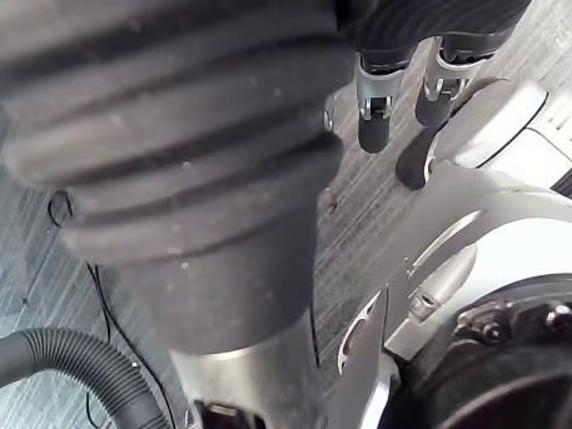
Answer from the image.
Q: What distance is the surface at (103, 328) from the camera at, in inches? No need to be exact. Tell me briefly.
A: The distance between the lens and the surface at (103, 328) is 31 in.
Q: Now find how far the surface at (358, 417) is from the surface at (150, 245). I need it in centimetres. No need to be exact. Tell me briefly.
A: The real-world distance between the surface at (150, 245) and the surface at (358, 417) is approximately 8 cm.
